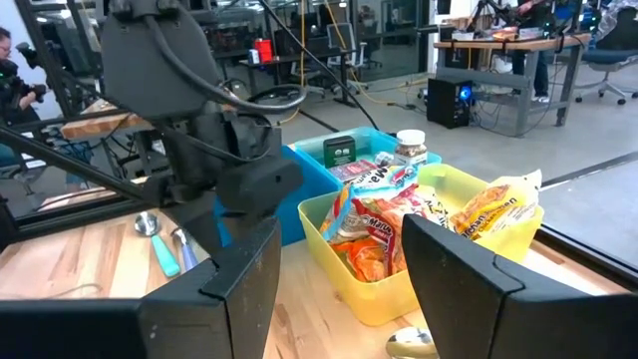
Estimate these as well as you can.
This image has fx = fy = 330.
**Question:** If the goal is to move the gripper toward the yellow bin at <382, 300>, is the correct sideways direction left or right?
**Answer:** Right.

**Question:** Which way, left or right, should the yellow bin at <382, 300> be dragged across the image to reach the Maruchan ramen noodle soup packet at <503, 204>?
**Answer:** Right.

**Question:** Judging by the image, which way, down or up, should the Maruchan ramen noodle soup packet go to reach the yellow bin at <382, 300>?
**Answer:** Down.

**Question:** Would a 34 centimeters advance along the gripper axis move the fingertips beyond the level of the Maruchan ramen noodle soup packet? (Y/N)
**Answer:** Y.

